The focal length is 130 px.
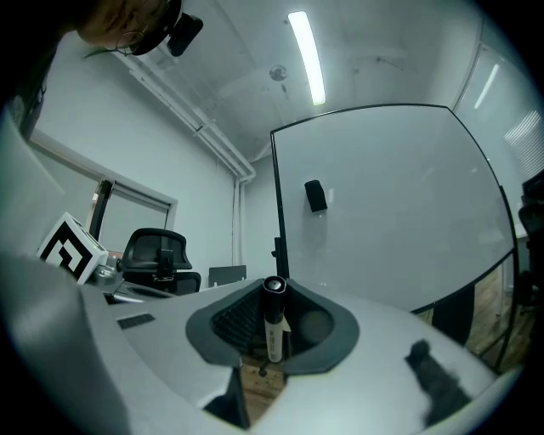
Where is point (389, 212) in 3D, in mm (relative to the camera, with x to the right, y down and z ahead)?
(358, -15, 321)

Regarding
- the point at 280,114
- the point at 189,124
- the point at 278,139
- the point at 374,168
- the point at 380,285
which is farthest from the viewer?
the point at 280,114

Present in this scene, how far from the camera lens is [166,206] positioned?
1.315 metres

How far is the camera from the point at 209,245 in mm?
1726

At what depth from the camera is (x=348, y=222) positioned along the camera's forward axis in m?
0.369

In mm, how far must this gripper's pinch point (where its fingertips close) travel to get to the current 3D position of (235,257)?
2266

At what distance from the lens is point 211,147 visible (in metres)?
1.832

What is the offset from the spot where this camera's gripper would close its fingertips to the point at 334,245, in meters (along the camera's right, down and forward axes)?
(0.191, 0.034, 0.262)

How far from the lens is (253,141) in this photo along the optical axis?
8.697 feet

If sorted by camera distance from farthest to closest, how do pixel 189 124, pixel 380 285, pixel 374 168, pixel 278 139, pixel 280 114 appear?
1. pixel 280 114
2. pixel 189 124
3. pixel 278 139
4. pixel 374 168
5. pixel 380 285

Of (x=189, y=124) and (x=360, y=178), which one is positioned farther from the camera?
(x=189, y=124)

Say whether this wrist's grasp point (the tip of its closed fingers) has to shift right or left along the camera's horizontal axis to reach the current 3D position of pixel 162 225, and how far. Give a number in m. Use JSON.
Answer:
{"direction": "left", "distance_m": 1.334}

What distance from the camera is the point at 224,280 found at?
1.653 metres

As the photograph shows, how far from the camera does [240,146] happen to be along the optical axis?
2.580 metres

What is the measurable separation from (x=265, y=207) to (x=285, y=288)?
2454 mm

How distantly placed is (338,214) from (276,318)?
1.207ft

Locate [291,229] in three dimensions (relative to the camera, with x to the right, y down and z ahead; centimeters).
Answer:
(6.0, 4.2, 43.7)

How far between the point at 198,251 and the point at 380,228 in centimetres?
184.0

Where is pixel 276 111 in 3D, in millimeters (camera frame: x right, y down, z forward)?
(40, -2021, 2039)

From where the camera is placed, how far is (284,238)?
439 millimetres

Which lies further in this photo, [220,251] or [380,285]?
[220,251]

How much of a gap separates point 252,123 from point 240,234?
222.9 cm

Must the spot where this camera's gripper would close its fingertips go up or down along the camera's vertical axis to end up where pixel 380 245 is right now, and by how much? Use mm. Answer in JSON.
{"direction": "down", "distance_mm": 28}

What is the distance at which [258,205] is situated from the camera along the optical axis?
2.598 metres

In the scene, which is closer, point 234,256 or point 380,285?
point 380,285

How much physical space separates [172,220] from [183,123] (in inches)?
58.94

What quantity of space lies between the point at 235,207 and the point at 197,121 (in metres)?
1.620
